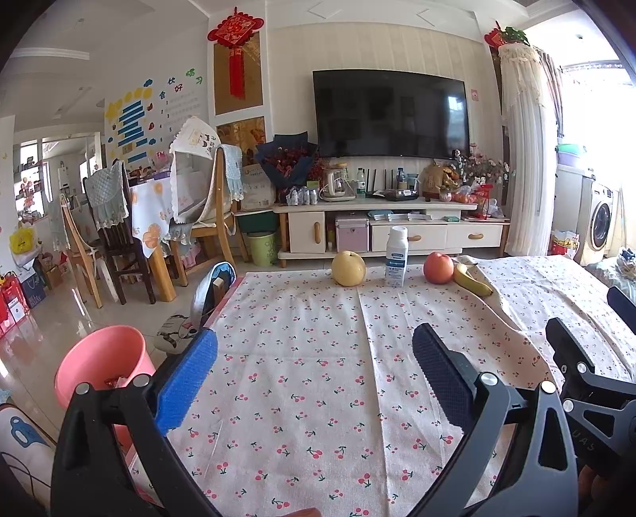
Q1. Which of these two is further from the camera: the spot at pixel (113,278), the spot at pixel (293,423)?
A1. spot at pixel (113,278)

Q2. If you measured straight from the spot at pixel (344,110) to the spot at pixel (326,207) with a ruler, what would you get, in m? Number only.
A2. 0.76

Q3. What's the straight distance from the spot at pixel (113,278) over to the spot at pixel (293,423), in m? Number only.
A3. 1.77

